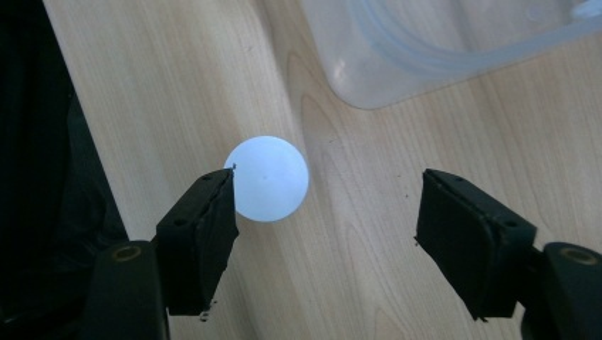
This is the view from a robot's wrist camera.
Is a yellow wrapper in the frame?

no

At which pixel can you see a small cap, and how far away, in inches?

(271, 176), 5.6 inches

What is the depth value of the spot at pixel (511, 255)?

The distance from the camera to the spot at pixel (511, 255) comes out to 2.6 inches.

